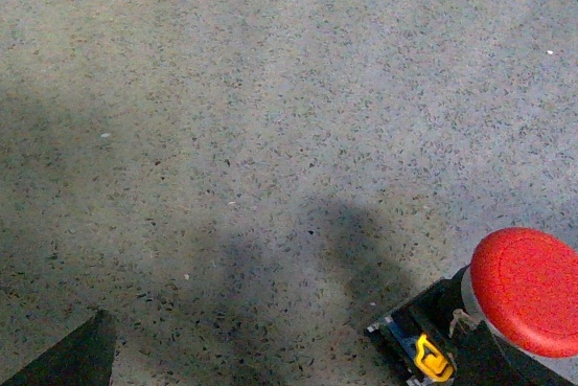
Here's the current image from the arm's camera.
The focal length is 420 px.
Does the TCP fall short of the round red cap @ <523, 270> after 30 millimeters along its heading?
Answer: no
Homework: in the wrist camera image, how far above or below the gripper axis is the round red cap @ <523, 270>, in millimeters?
Answer: up: 4
How far is the round red cap @ <523, 270> displaced sideways from the gripper fingers, in millimeters?
Answer: right: 70
